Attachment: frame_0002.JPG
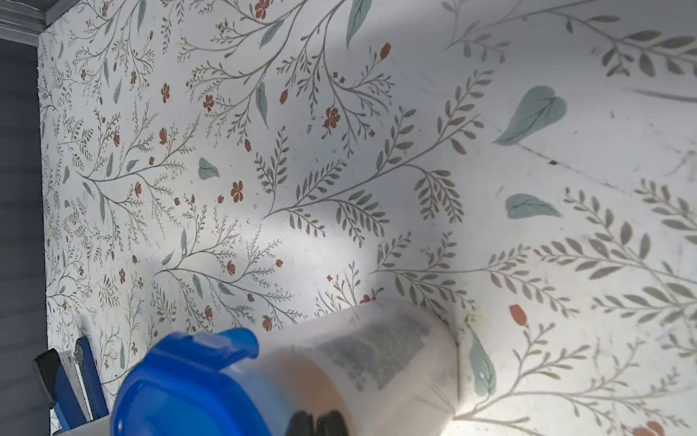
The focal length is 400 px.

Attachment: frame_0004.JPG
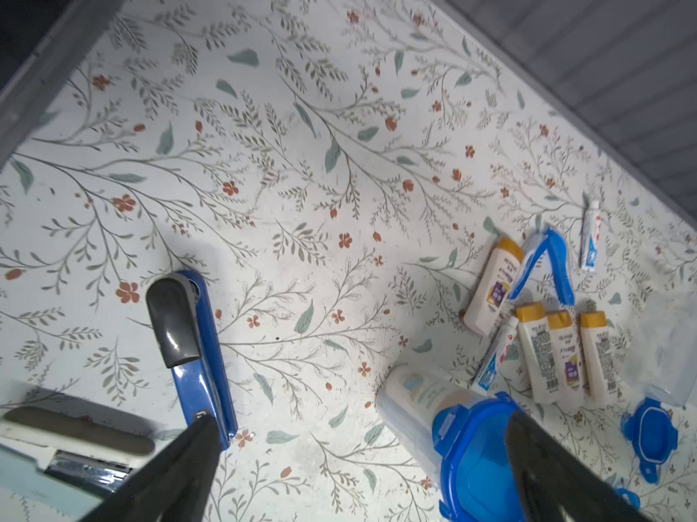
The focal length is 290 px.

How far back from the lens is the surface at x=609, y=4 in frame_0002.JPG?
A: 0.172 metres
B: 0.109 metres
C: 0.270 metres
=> A
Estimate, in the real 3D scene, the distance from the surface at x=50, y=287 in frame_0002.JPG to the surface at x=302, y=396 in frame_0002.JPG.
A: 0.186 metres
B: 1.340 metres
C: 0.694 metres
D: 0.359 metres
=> C
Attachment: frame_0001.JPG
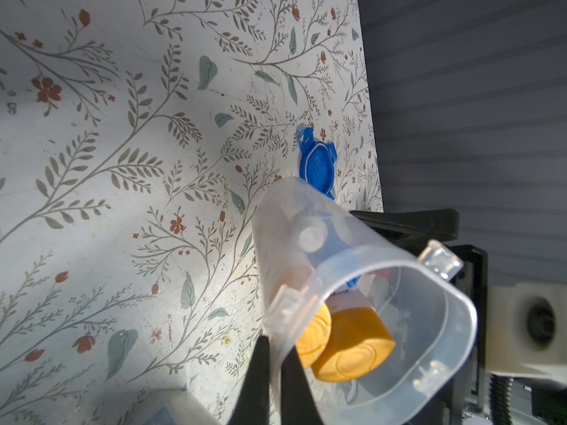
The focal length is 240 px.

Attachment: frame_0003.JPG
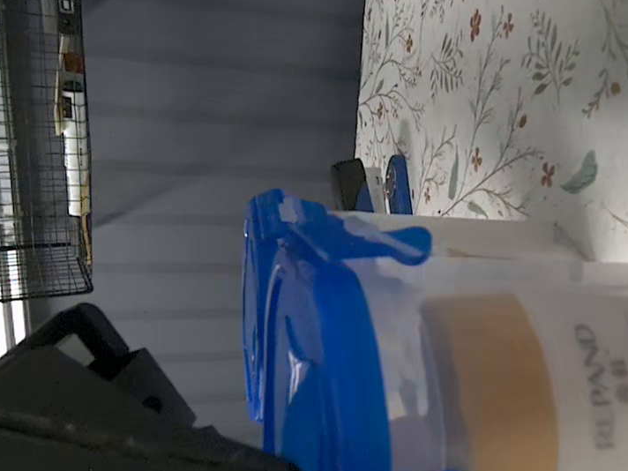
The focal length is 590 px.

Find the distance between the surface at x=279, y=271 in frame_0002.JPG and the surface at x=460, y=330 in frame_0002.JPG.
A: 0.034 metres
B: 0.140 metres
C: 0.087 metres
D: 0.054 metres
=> B
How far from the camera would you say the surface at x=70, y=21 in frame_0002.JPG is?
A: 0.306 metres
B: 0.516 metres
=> B
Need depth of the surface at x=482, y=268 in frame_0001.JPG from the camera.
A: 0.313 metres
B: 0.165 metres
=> B
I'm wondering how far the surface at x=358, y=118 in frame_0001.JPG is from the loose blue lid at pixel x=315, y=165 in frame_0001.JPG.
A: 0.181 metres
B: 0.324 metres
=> A
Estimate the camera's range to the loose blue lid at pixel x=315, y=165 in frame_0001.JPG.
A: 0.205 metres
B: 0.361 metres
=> B
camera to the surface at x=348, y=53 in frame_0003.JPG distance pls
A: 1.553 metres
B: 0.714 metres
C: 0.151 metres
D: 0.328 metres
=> B
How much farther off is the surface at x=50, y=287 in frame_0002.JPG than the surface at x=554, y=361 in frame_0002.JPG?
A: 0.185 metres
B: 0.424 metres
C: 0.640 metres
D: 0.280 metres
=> B
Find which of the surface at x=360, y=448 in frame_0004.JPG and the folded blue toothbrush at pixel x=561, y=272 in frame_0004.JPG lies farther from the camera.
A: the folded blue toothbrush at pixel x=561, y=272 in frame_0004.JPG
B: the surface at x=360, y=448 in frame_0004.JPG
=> A
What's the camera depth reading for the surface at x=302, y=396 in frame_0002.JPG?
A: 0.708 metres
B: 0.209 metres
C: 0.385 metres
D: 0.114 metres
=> D
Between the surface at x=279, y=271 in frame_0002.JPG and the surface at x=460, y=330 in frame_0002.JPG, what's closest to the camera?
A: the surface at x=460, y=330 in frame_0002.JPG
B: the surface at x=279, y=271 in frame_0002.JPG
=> A
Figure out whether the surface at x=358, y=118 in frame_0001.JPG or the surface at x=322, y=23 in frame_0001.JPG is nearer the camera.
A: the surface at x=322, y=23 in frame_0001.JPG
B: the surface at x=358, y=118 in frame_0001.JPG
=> A
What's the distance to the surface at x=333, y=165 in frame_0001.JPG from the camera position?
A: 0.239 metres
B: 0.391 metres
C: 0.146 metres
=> B
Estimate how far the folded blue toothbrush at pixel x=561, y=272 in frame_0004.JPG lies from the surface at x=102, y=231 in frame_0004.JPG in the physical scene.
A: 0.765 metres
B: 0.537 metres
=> B
